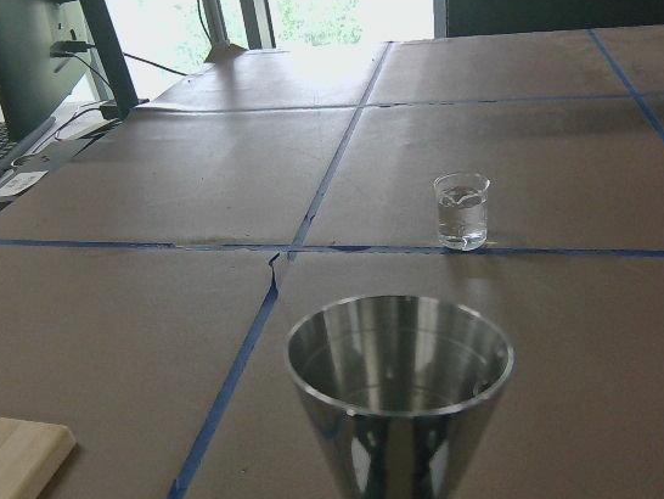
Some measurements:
Can you tell how far pixel (271, 235) is from the camera?

~58.6 cm

Tell me the distance between the camera and pixel (524, 286).

~46.8 cm

How far away does pixel (480, 48) sit from the point where this was shot?

~108.8 cm

Between pixel (524, 286) and pixel (10, 282), what's the distance?

~48.9 cm

Say whether pixel (65, 152) is located less than 170 cm from the camera that shot this.

yes

